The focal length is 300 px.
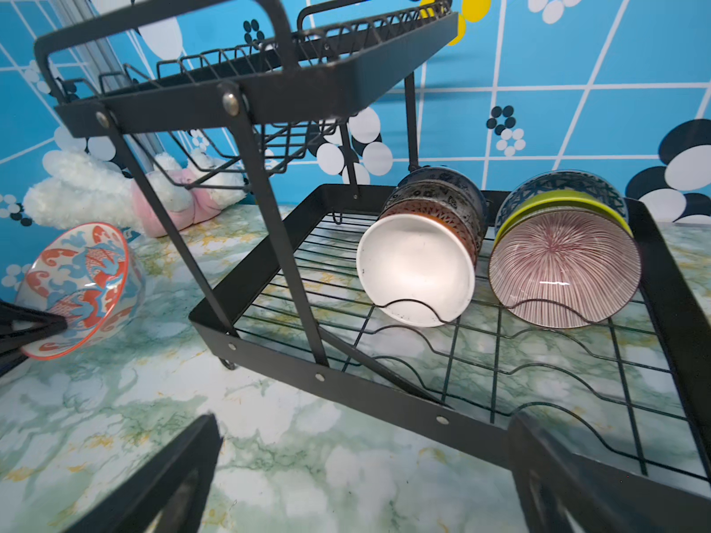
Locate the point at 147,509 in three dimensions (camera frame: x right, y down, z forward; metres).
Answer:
(-0.047, 0.051, 0.068)

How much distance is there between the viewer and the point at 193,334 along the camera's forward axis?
0.369 meters

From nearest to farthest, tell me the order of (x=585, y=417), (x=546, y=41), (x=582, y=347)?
(x=585, y=417)
(x=582, y=347)
(x=546, y=41)

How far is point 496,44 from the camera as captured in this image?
374 mm

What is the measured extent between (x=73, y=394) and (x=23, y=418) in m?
0.043

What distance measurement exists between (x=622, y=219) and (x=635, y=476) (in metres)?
0.188

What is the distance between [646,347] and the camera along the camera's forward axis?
0.273 meters

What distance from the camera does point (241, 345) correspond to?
0.263 meters

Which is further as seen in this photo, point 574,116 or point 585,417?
point 574,116

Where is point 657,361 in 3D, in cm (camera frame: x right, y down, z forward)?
(26.2, 7.8, 26.2)

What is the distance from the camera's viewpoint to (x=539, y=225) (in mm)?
272

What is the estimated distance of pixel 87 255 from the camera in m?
0.299

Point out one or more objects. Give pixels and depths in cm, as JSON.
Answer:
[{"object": "purplish ribbed bowl", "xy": [562, 272], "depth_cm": 29.1}, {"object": "blue-and-white patterned bowl", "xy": [558, 183], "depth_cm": 28.8}, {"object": "white bowl", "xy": [416, 272], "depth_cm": 33.2}]

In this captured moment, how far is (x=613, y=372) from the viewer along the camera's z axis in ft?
0.857

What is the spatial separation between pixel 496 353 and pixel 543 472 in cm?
22.8

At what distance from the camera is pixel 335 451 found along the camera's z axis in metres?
0.248

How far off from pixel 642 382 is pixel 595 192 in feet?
0.518

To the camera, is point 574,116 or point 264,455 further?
point 574,116
